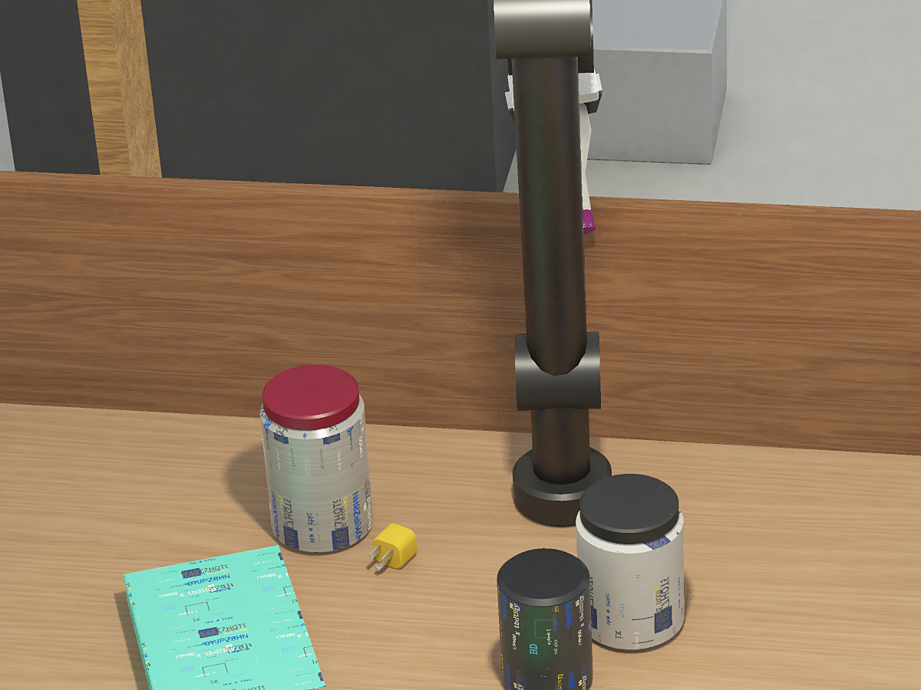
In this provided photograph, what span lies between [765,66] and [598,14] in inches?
15.88

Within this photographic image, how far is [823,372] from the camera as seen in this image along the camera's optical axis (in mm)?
2808

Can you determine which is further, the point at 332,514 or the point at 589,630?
the point at 332,514

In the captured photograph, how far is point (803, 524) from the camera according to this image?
256.1 centimetres

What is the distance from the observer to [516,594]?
232.2cm

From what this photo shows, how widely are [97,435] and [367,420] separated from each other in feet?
1.038

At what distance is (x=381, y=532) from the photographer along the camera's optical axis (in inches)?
99.87

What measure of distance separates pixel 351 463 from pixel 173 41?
2200mm

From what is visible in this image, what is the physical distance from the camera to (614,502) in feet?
7.847

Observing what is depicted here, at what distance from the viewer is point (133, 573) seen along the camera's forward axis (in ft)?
8.205

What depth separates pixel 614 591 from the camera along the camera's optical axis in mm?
2391

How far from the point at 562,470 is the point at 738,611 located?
0.680 ft

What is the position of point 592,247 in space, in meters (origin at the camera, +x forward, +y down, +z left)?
(2.775, -0.092, -0.124)

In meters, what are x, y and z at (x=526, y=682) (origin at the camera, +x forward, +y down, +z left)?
(2.362, 0.271, -0.053)

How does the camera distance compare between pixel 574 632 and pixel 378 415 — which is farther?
pixel 378 415

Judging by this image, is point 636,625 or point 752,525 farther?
point 752,525

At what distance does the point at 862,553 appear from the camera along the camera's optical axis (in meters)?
2.523
